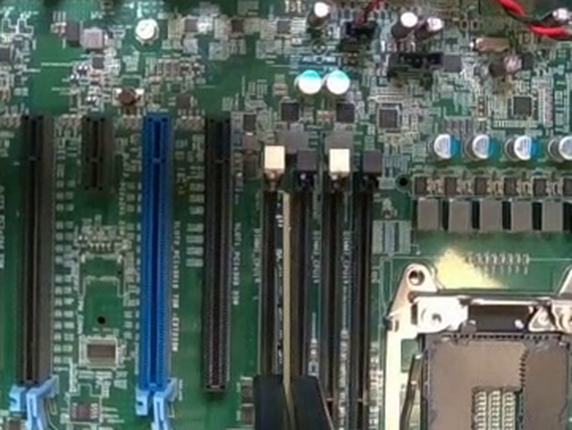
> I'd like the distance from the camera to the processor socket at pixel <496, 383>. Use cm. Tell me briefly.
Measured from the camera, the processor socket at pixel <496, 383> is 22.3 centimeters away.
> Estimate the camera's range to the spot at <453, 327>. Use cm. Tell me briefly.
The camera is separated from the spot at <453, 327> by 22.1 centimeters.
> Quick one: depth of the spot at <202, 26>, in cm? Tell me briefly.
Relative to the camera, the spot at <202, 26> sits at a depth of 20.9 centimeters.
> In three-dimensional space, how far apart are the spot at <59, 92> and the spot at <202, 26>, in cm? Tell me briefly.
The distance of the spot at <59, 92> from the spot at <202, 26> is about 5.4 centimeters.
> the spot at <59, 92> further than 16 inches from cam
nope
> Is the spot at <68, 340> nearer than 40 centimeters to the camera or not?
yep
